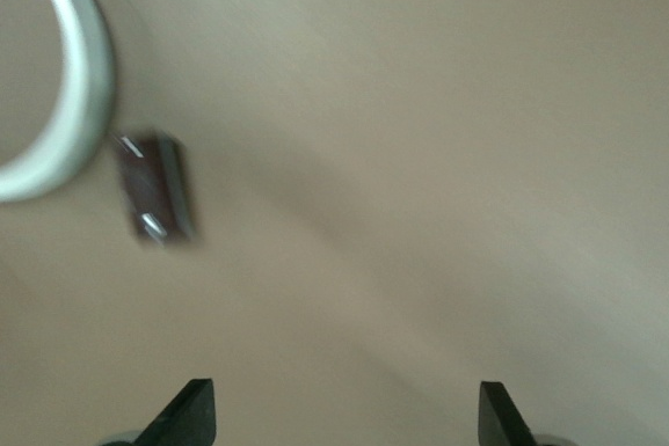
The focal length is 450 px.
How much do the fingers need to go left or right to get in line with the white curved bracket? 179 mm to the left
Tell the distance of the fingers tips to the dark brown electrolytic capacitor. 182 mm
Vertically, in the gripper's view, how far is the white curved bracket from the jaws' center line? 97 mm up
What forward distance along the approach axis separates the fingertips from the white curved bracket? 106 mm
